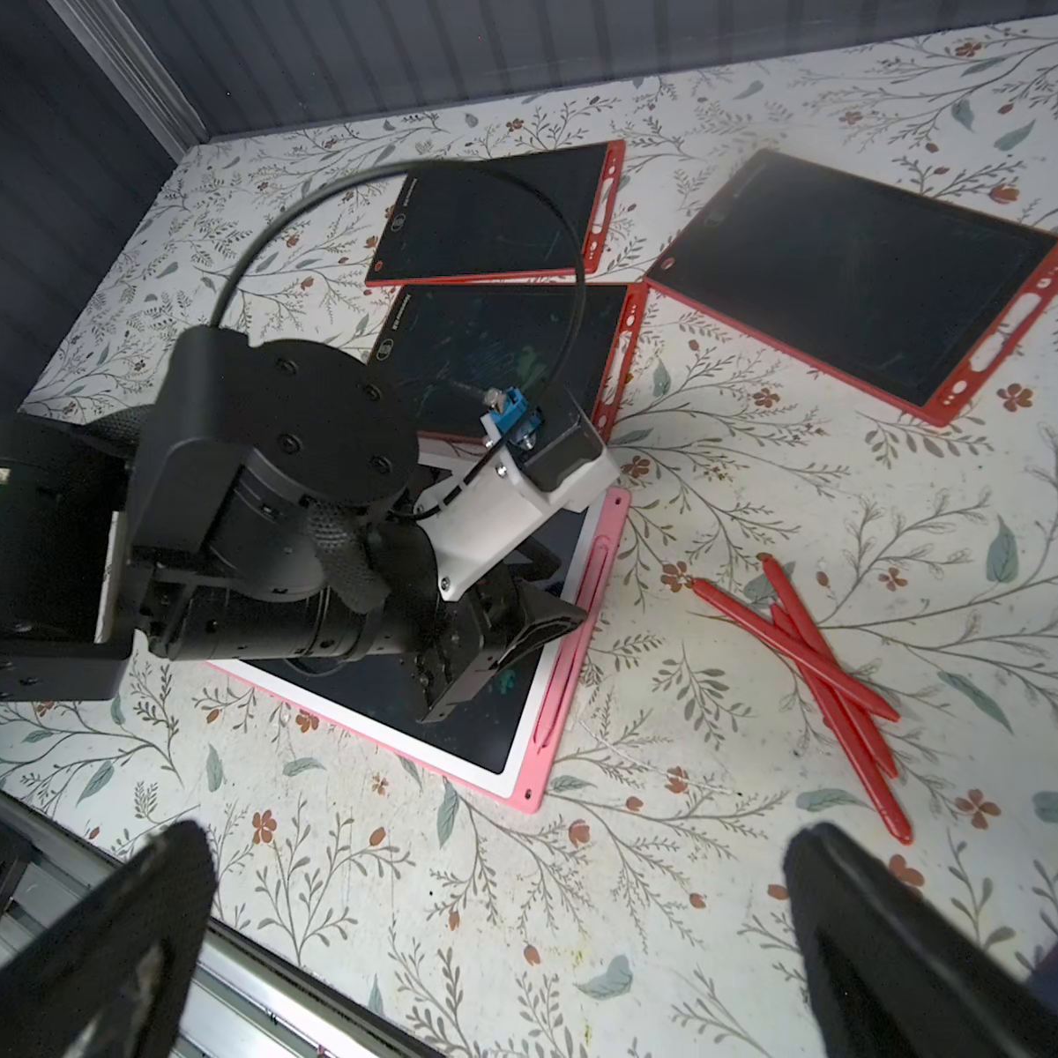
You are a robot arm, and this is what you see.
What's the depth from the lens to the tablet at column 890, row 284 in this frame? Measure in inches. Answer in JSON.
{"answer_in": 14.9}

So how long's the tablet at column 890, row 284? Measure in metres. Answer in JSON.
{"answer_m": 0.221}

